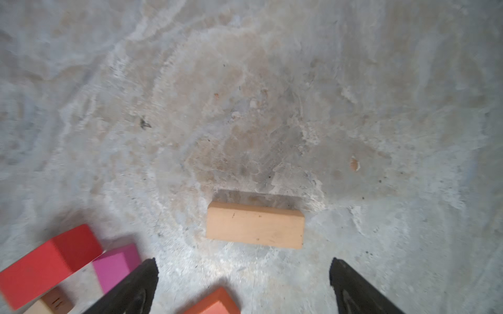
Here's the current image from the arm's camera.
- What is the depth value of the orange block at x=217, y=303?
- 0.143 meters
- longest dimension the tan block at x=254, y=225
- 0.075 meters
